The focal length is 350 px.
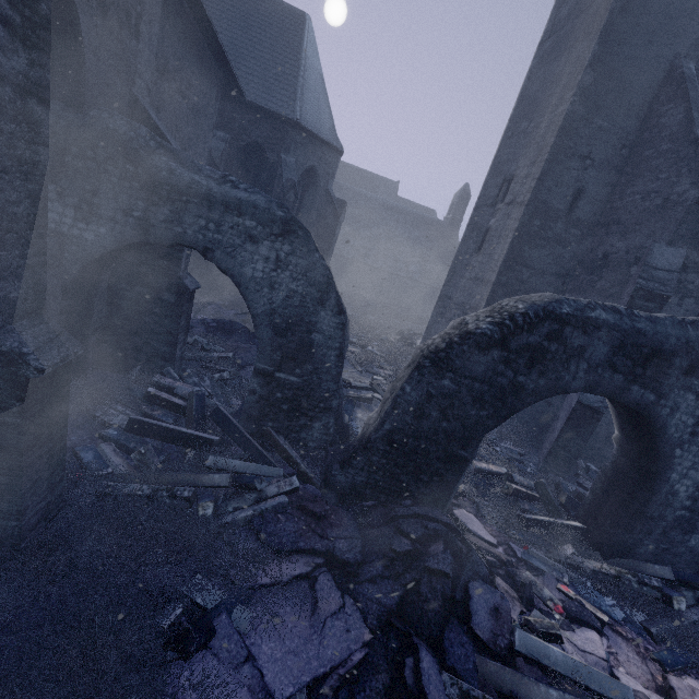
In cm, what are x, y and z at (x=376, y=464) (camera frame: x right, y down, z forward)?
(39, 167, 506)

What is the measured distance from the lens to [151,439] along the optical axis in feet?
18.3

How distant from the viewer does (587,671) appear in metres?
3.74

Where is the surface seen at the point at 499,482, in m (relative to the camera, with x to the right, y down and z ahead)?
(3.20, 2.83, 7.45)

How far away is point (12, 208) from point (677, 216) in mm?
11928

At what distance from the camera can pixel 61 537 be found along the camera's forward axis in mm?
3553

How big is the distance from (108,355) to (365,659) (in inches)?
264

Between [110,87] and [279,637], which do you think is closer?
[279,637]

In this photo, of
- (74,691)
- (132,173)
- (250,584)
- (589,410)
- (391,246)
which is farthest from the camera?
(391,246)

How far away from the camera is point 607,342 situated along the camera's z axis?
4617 mm

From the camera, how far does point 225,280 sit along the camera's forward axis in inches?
583

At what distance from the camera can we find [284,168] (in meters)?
13.7

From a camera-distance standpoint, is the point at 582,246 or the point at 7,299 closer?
the point at 7,299

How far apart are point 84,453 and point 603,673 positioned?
674 centimetres

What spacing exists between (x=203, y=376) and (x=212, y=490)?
373 centimetres

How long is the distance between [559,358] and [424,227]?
32.4m

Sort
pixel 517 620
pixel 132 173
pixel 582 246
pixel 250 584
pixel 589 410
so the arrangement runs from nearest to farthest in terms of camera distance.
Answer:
1. pixel 250 584
2. pixel 517 620
3. pixel 132 173
4. pixel 589 410
5. pixel 582 246

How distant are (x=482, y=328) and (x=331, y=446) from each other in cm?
322

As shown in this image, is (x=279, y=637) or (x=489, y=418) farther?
(x=489, y=418)

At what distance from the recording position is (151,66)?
5.98 m

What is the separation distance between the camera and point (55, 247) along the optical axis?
15.6ft

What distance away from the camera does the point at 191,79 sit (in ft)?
28.4

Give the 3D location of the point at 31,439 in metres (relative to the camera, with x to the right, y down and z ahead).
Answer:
(-2.68, 0.76, 2.94)
